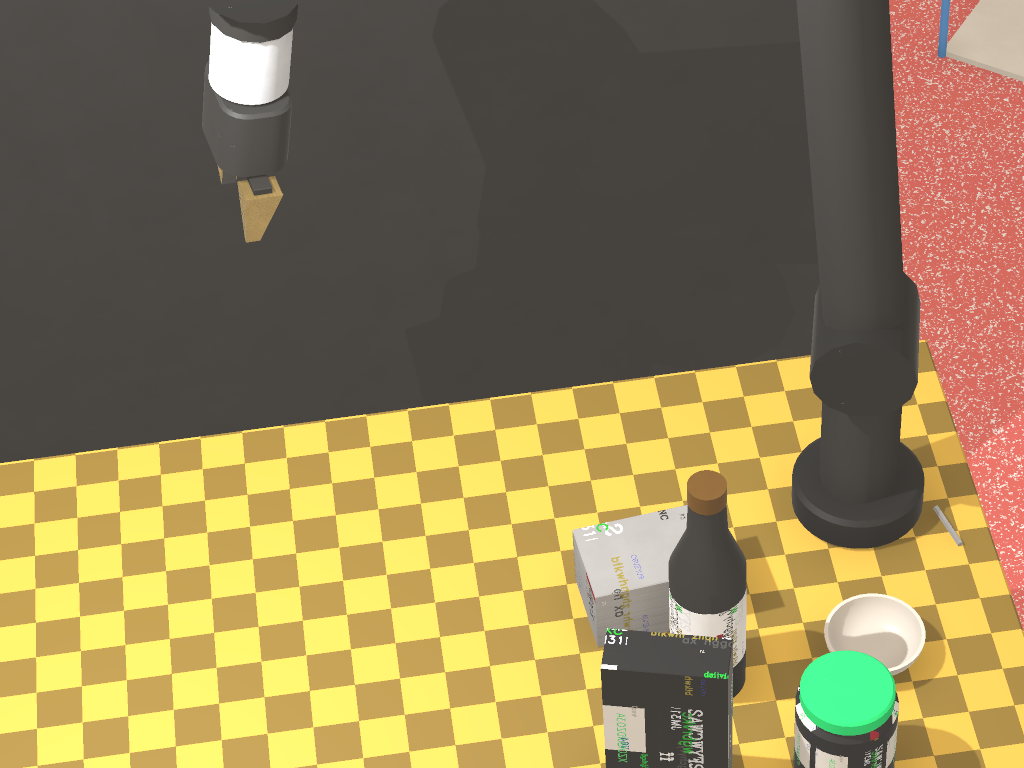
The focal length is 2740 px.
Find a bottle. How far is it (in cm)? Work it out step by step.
Location: (709, 572)
Edge pixels: (669, 584), (746, 584)
Size in pixels = 746 - 669 = 77 px
Physical size ≈ 5.9 cm
Depth = focal length * physical size / size in pixels = 2740 * 5.9 / 77 = 209.9 cm
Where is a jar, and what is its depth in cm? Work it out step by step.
Location: (846, 713)
Edge pixels: (795, 709), (898, 709)
Size in pixels = 898 - 795 = 103 px
Physical size ≈ 7.7 cm
Depth = focal length * physical size / size in pixels = 2740 * 7.7 / 103 = 204.8 cm
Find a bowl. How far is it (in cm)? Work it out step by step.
Location: (877, 630)
Edge pixels: (830, 613), (922, 646)
Size in pixels = sqrt((922 - 830)^2 + (646 - 613)^2) = 98 px
Physical size ≈ 7.7 cm
Depth = focal length * physical size / size in pixels = 2740 * 7.7 / 98 = 215.3 cm
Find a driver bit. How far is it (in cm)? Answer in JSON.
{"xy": [948, 525], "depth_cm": 229.0}
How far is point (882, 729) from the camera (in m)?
2.05
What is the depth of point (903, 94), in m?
3.65
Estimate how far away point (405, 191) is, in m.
2.61
